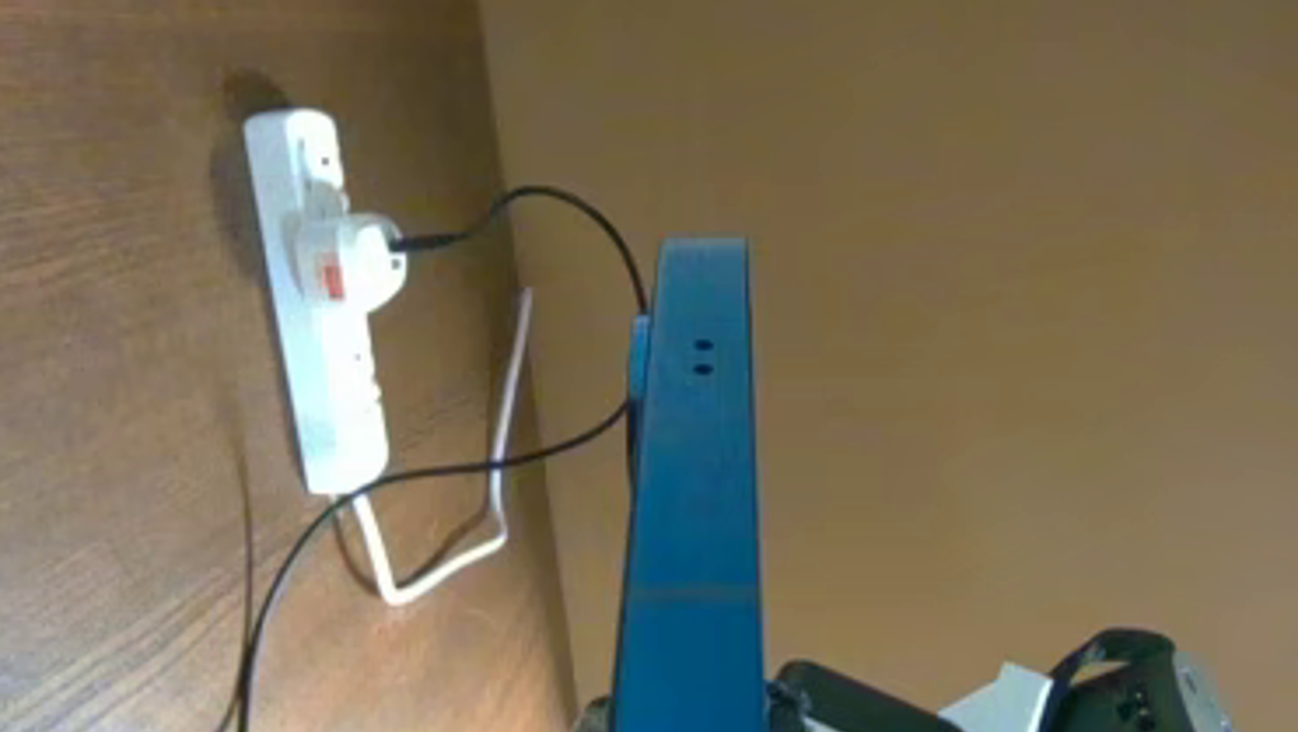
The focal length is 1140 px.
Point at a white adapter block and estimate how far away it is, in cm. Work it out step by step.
Location: (337, 271)
Edge pixels: (307, 109), (372, 478)
Apparent span = sqrt((372 - 307)^2 + (478 - 109)^2) = 375 px
Actual span ≈ 20.5 cm
Depth = focal length * actual span / apparent span = 1140 * 20.5 / 375 = 62.3 cm
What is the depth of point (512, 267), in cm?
98.4
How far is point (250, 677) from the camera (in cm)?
55.2
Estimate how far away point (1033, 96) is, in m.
0.887
